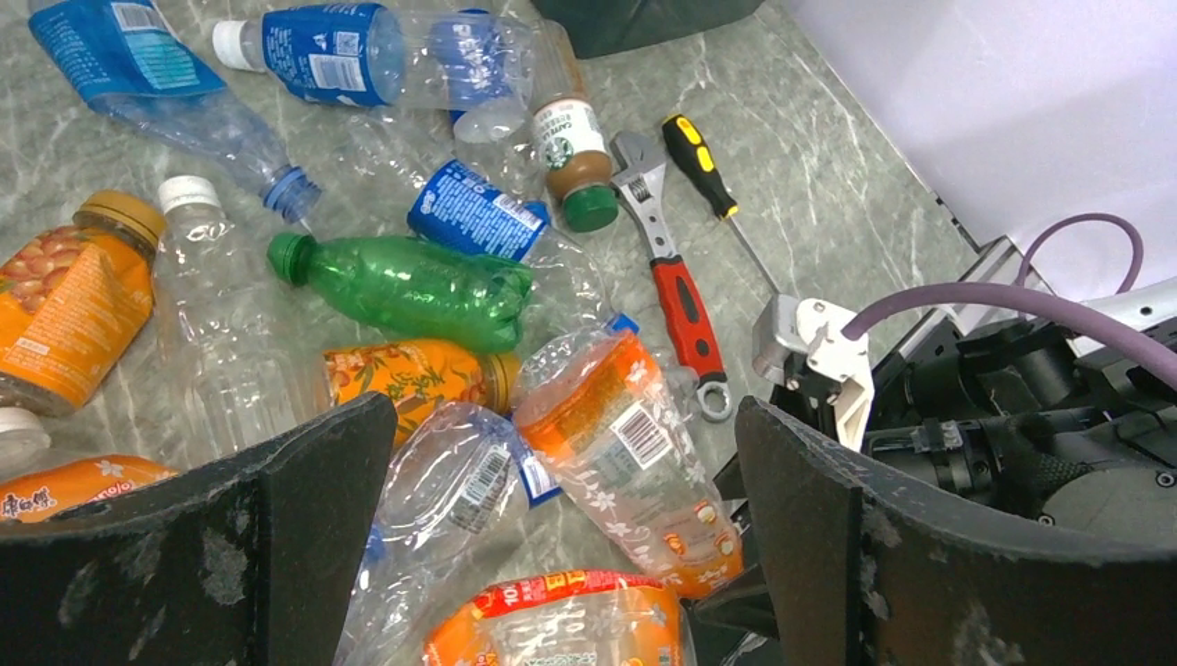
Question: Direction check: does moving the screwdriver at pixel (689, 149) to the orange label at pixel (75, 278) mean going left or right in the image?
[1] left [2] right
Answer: 1

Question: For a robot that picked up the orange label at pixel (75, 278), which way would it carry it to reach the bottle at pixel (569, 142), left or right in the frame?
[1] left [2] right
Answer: 2

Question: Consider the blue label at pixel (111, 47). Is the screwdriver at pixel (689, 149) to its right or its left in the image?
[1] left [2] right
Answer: 2

